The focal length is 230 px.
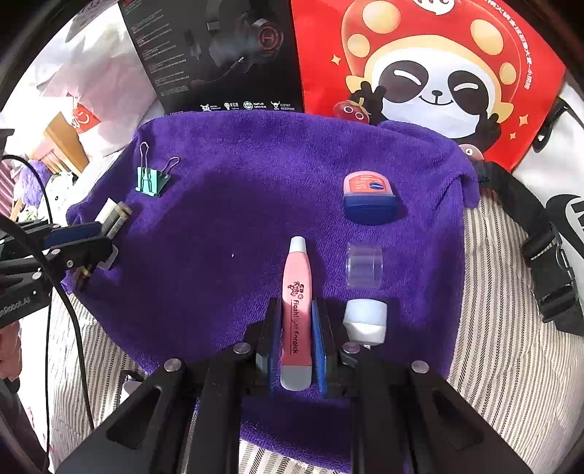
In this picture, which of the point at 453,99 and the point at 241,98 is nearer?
the point at 453,99

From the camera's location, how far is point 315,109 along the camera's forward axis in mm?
181

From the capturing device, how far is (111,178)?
0.585 feet

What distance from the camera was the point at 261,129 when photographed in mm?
177

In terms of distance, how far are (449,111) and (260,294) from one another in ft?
0.661

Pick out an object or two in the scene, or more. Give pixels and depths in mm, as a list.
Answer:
- blue-based jar (368, 198): 133 mm

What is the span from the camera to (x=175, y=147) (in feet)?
0.684

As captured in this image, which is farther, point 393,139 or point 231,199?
point 231,199

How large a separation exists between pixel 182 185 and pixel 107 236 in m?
0.086

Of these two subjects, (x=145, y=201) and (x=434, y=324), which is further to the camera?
(x=145, y=201)

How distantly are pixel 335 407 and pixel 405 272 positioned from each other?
0.300 ft

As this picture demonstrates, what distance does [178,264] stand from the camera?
0.491ft

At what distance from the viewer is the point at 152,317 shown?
13.4 centimetres

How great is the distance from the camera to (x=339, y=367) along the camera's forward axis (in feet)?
0.237

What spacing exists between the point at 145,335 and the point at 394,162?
22.3 cm

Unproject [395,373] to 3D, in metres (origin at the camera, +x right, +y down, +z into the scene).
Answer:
(0.035, 0.045, 0.065)

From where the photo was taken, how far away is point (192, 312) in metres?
0.133

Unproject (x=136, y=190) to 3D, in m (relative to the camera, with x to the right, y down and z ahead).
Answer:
(-0.176, -0.063, 0.194)
